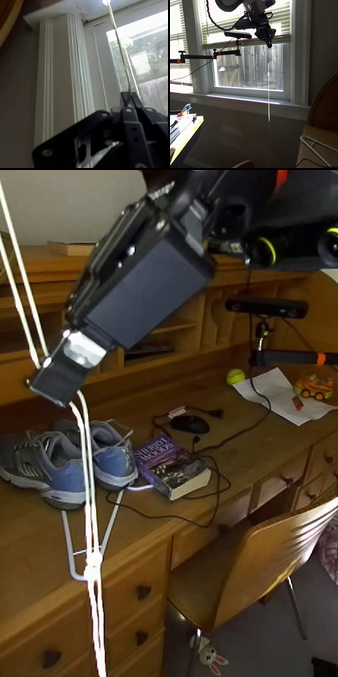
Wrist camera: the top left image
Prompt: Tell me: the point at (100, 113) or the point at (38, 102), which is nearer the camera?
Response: The point at (100, 113).

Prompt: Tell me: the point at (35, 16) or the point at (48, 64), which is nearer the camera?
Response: The point at (48, 64).

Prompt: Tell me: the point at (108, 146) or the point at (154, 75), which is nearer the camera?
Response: The point at (108, 146).

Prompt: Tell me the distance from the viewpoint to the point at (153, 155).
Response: 83 mm.

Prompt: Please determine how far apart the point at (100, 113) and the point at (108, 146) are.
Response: 25 mm.

